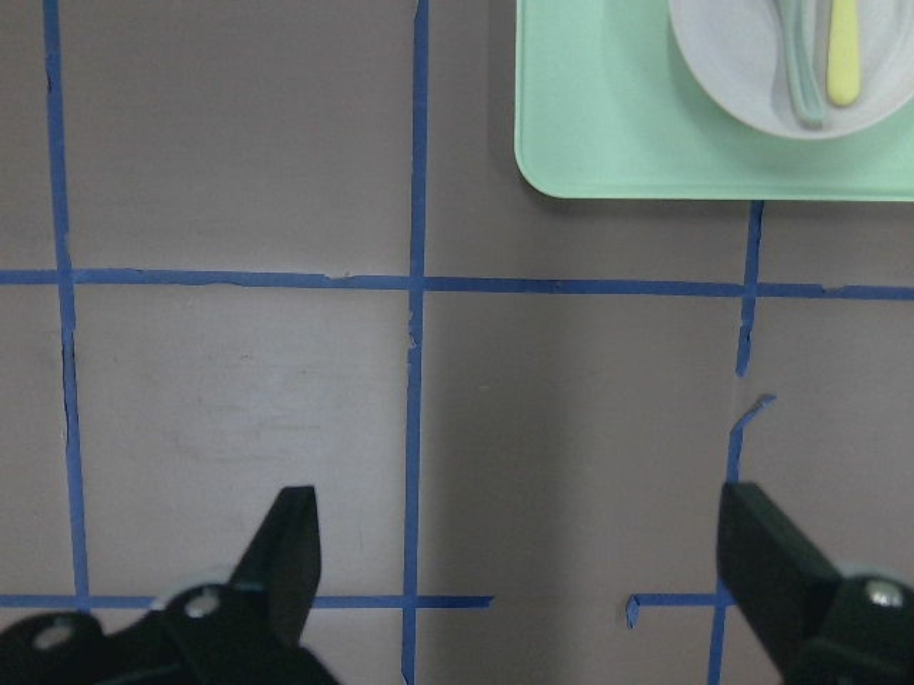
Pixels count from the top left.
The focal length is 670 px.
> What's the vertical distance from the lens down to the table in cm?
46.2 cm.
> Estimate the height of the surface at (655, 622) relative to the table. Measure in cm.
0.0 cm.
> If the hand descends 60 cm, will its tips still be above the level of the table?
No.
